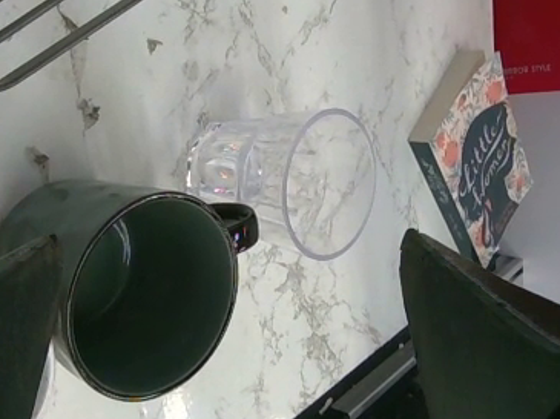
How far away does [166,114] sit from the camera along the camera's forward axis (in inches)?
13.86

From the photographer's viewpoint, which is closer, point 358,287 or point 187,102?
point 187,102

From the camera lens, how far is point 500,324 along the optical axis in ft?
0.317

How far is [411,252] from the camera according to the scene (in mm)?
142

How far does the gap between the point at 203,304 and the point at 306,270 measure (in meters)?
0.184

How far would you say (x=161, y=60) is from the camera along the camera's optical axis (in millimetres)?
344

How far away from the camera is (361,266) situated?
52.9cm

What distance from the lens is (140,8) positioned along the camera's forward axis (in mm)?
328

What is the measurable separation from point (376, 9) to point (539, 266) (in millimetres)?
452

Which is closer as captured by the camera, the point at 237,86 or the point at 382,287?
the point at 237,86

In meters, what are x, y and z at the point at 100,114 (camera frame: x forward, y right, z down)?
(0.318, -0.098, -0.052)

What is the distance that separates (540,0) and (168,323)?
21.71 inches

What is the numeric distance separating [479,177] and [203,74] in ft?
1.187

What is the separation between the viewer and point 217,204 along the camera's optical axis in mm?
326

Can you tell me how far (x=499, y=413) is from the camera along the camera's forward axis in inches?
3.86

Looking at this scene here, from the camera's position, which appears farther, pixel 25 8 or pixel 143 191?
pixel 25 8

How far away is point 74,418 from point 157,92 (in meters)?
0.190

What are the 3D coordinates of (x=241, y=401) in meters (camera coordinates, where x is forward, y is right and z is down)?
(0.436, -0.028, 0.136)

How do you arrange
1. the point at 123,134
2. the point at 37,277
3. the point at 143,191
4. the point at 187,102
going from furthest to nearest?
the point at 187,102 > the point at 123,134 > the point at 143,191 > the point at 37,277

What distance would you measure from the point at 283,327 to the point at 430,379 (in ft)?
1.096

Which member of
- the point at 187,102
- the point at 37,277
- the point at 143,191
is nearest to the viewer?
the point at 37,277

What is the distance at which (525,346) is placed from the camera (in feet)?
0.292

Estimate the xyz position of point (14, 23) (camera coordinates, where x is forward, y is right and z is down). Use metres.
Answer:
(0.243, -0.113, -0.079)
